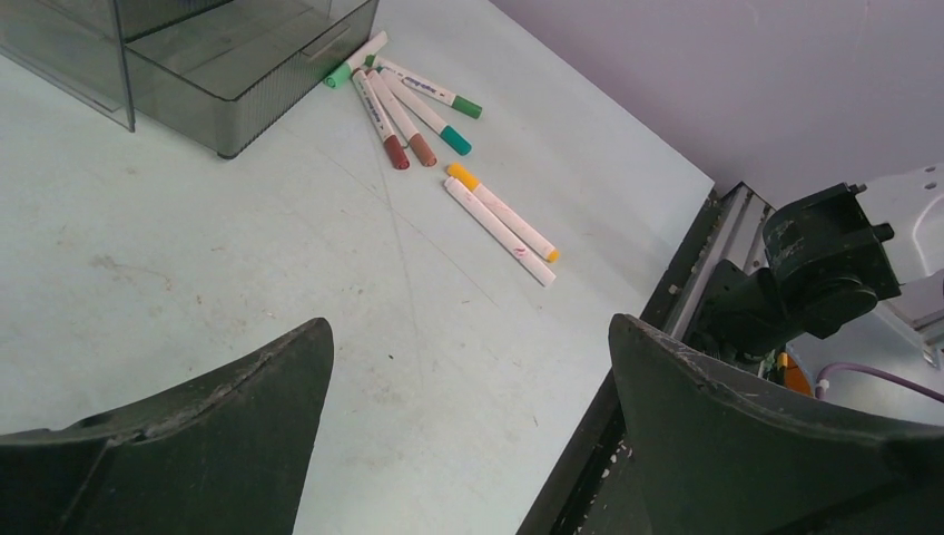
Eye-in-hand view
Forward gap along the tool axis between gripper tips and the yellow-capped marker at <522, 229>? Answer in a sentence. Answer: Ignoring sideways offset, the yellow-capped marker at <522, 229> is ahead of the fingertips along the approach axis by 20.5 cm.
What's the left-right separation from the fingertips to the yellow-capped marker at <522, 229>? Answer in a sentence. Answer: Taken left-right from the claw, the yellow-capped marker at <522, 229> is located 4.3 cm right.
